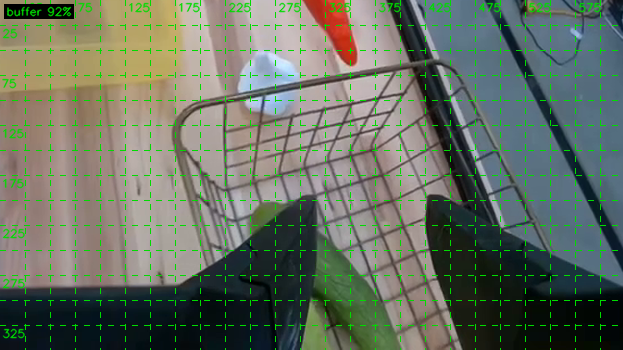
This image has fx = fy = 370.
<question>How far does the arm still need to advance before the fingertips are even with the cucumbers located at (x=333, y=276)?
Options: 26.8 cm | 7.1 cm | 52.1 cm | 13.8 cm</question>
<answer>13.8 cm</answer>
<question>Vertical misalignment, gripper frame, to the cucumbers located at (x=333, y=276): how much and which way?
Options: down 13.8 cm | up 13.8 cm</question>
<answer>down 13.8 cm</answer>
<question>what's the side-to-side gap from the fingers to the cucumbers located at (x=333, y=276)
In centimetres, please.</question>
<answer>left 1.3 cm</answer>
